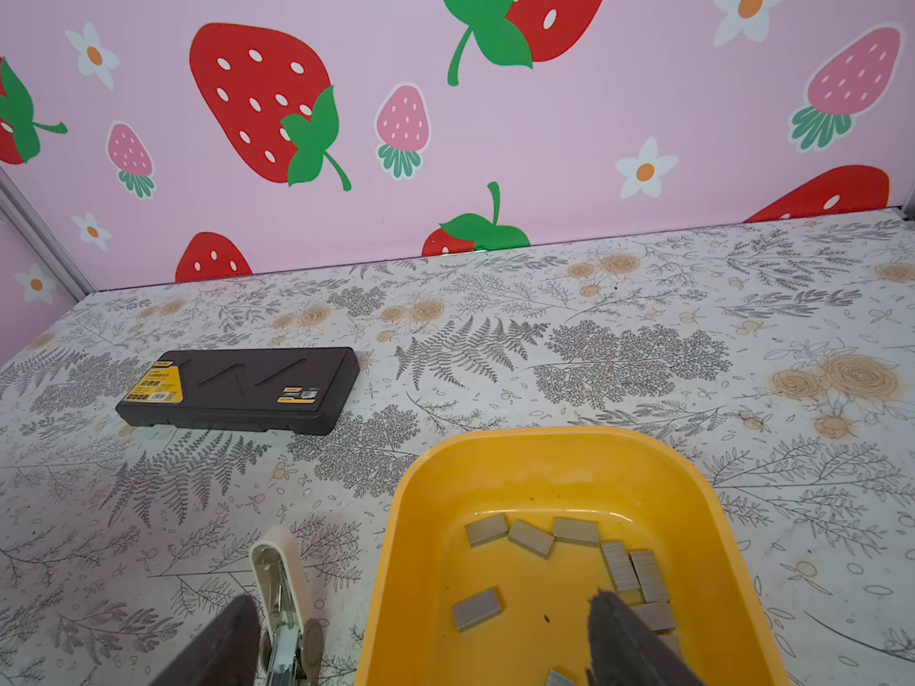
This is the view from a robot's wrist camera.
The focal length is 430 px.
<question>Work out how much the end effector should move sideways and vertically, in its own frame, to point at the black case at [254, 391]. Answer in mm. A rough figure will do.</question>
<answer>left by 160 millimetres; down by 113 millimetres</answer>
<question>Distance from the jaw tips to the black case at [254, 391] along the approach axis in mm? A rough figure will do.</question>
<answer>304 millimetres</answer>
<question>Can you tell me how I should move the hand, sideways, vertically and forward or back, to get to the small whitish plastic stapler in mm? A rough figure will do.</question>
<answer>left by 73 millimetres; down by 149 millimetres; forward by 96 millimetres</answer>
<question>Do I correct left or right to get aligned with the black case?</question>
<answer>left</answer>
